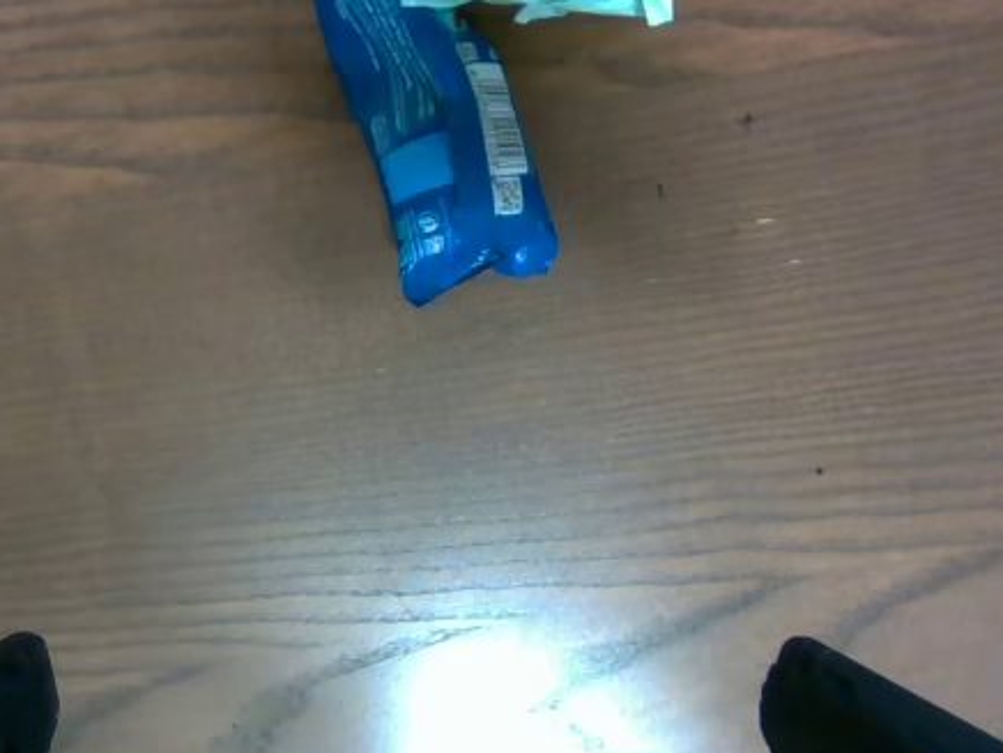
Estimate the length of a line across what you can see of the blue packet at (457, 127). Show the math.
True size: about 4.6 cm
Endpoints: (373, 154), (514, 110)
Apparent size = sqrt((514 - 373)^2 + (154 - 110)^2) = 148 px
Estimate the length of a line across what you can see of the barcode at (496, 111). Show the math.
True size: about 3.5 cm
Endpoints: (486, 63), (510, 173)
Apparent size = sqrt((510 - 486)^2 + (173 - 63)^2) = 113 px
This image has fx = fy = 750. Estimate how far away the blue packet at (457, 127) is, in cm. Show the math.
Depth = focal length * true size / apparent size = 750 * 4.6 / 148 = 23.3 cm
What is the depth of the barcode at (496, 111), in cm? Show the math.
Depth = focal length * true size / apparent size = 750 * 3.5 / 113 = 23.2 cm
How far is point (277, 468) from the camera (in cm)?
27.6
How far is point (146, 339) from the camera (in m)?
0.275
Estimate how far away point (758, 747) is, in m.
0.275
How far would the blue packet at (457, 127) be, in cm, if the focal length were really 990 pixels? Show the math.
Depth = focal length * true size / apparent size = 990 * 4.6 / 148 = 30.8 cm
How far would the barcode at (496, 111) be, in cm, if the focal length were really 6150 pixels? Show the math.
Depth = focal length * true size / apparent size = 6150 * 3.5 / 113 = 190.5 cm
